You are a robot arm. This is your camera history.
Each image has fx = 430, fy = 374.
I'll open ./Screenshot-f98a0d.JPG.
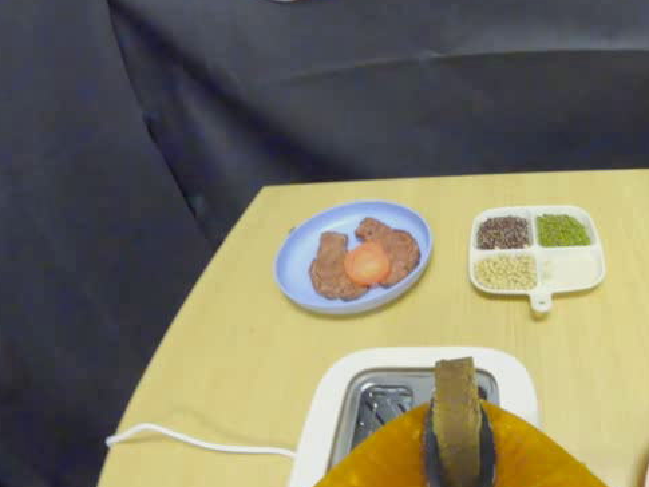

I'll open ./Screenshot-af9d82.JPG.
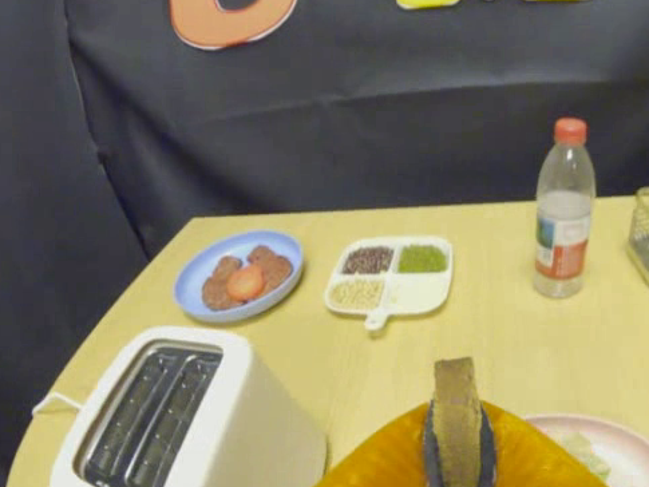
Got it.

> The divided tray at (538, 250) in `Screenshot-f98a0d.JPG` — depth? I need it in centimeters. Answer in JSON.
{"result_cm": 45.2}
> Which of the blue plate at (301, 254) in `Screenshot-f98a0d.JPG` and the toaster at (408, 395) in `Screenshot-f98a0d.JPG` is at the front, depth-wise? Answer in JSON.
{"result": "toaster"}
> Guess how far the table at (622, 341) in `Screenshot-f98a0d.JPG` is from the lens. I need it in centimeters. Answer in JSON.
{"result_cm": 34.1}
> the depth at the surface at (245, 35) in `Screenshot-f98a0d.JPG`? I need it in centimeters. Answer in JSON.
{"result_cm": 68.8}
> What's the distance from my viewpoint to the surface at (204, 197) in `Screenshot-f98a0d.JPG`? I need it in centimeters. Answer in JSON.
{"result_cm": 97.3}
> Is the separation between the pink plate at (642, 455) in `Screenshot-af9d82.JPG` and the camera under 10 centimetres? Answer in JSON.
{"result": false}
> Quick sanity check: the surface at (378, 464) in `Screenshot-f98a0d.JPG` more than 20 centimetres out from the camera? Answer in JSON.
{"result": false}
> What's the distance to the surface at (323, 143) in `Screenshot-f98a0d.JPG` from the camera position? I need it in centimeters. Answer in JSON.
{"result_cm": 80.0}
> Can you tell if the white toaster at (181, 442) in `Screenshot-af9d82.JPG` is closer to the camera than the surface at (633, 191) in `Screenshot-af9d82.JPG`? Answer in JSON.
{"result": true}
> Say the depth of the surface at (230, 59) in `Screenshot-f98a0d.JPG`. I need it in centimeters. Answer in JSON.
{"result_cm": 72.5}
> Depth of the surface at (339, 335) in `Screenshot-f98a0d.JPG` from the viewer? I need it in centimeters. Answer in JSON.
{"result_cm": 46.8}
